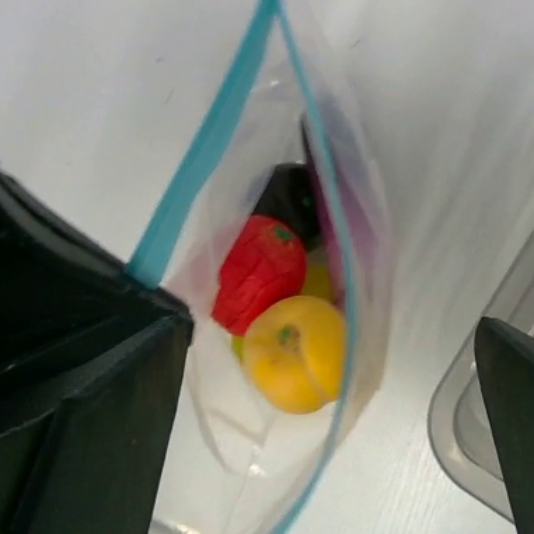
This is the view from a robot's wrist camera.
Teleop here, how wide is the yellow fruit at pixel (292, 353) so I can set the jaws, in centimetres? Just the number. 5.9
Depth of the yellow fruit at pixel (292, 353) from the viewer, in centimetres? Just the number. 28.8
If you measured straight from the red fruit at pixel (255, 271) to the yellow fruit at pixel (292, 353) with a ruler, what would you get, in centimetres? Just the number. 5.2
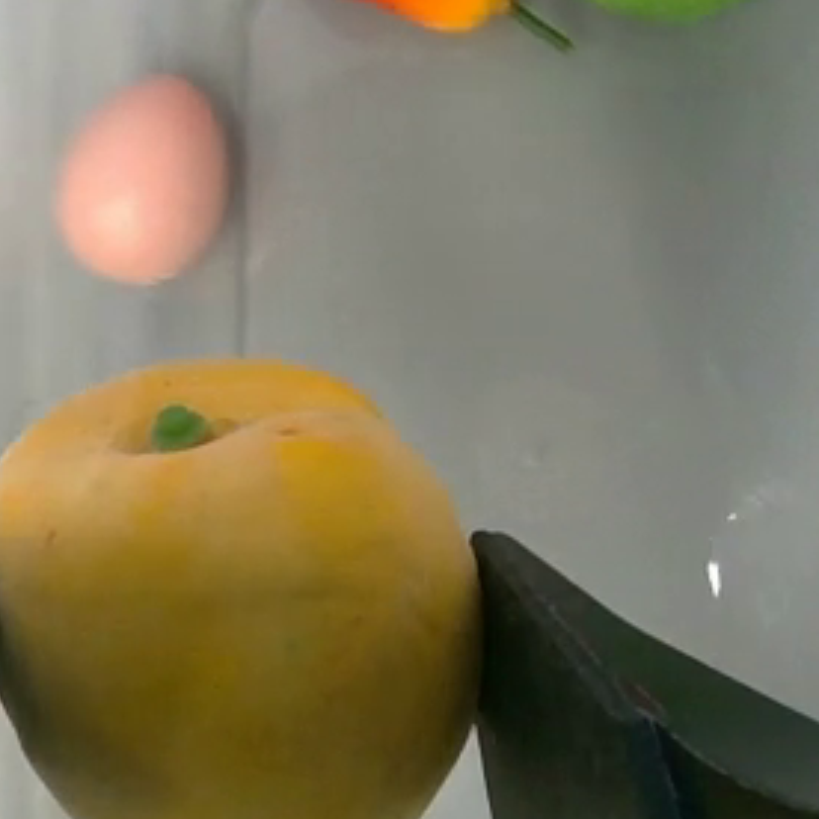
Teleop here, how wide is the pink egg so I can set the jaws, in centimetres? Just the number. 4.7
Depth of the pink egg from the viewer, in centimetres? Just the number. 30.6
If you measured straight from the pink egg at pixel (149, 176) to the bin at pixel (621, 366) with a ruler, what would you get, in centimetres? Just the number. 13.4
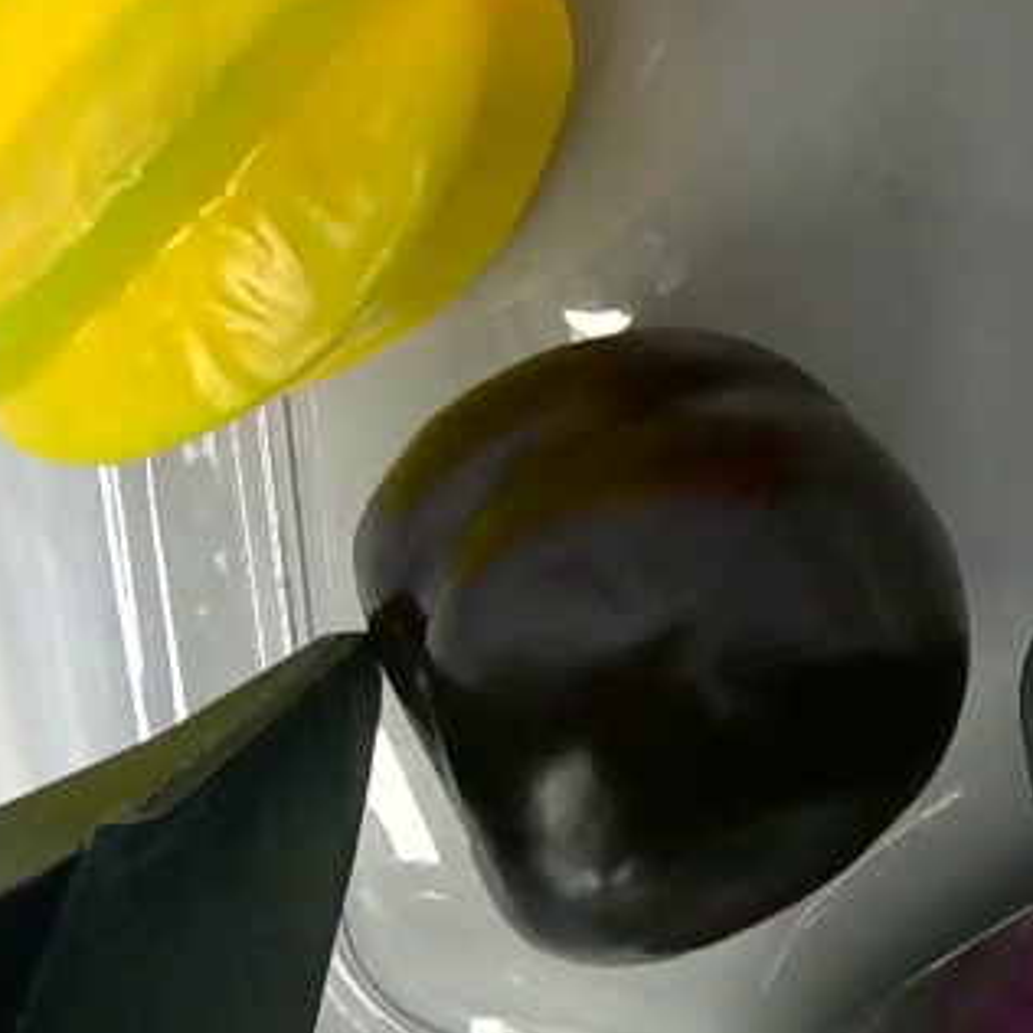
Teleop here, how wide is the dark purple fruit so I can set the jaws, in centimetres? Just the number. 5.6
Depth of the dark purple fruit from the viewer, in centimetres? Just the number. 11.4
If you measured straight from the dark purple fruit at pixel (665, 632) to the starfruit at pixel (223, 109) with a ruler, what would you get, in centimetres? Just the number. 6.7
